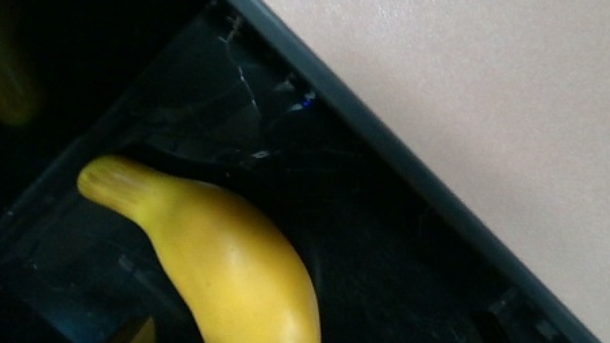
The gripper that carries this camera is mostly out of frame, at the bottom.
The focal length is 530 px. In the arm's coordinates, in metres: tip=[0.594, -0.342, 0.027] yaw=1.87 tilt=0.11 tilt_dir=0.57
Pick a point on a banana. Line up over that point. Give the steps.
Banana: pixel (233, 305)
Where the gripper would land: (313, 309)
Offset right in the image ≈ -0.025 m
Offset up in the image ≈ 0.007 m
Image right, in the arm's axes = (cos(yaw), sin(yaw)) = (cos(1.87), sin(1.87)) = (-0.295, 0.956)
Image up, in the arm's axes = (-sin(yaw), cos(yaw)) = (-0.956, -0.295)
Move = offset right × image right + offset up × image up = -0.025 × (-0.295, 0.956) + 0.007 × (-0.956, -0.295) = (0.001, -0.026) m
Target = tip + move = (0.594, -0.342) + (0.001, -0.026) = (0.595, -0.368) m
Distance to move = √(0.001² + (-0.026)²) = 0.026 m
Lined up already (within 0.02 m)? 0.026 ≥ 0.02, so no
